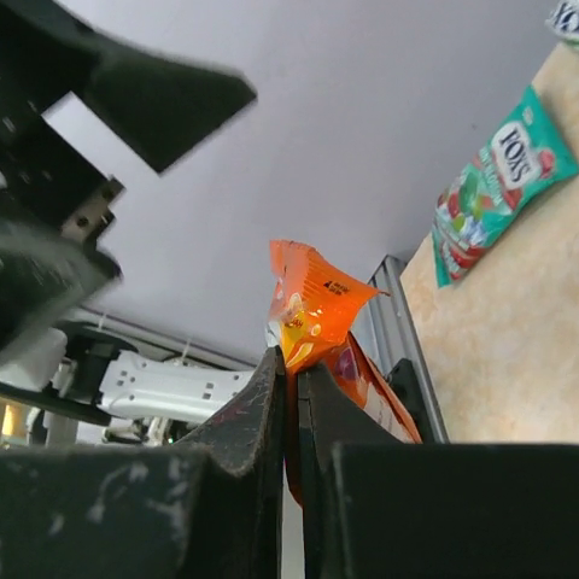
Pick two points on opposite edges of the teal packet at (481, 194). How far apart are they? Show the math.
True span ≈ 17.0 cm
Edge pixels: (432, 239), (556, 127)
Apparent span = √((556 - 432)² + (239 - 127)²) = 167 px
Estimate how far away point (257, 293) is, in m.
0.757
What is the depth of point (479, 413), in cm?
40.3
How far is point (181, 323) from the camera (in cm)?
79.2
